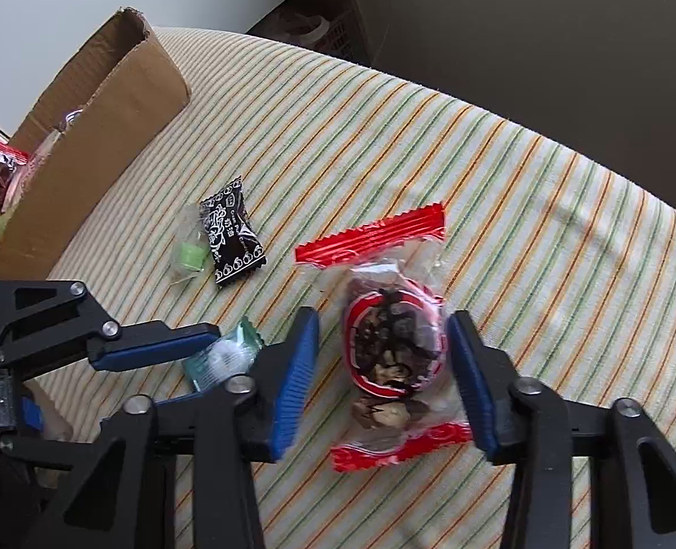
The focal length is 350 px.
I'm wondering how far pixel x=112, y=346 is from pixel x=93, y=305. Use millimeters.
roughly 23 mm
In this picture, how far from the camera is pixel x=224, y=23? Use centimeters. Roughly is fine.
roughly 41 cm
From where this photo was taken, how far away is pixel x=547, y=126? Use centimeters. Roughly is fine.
roughly 52 cm
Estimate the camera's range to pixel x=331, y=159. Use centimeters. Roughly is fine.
roughly 16 cm
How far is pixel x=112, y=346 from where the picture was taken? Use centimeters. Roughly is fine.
roughly 12 cm
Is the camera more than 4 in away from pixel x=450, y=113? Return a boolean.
true
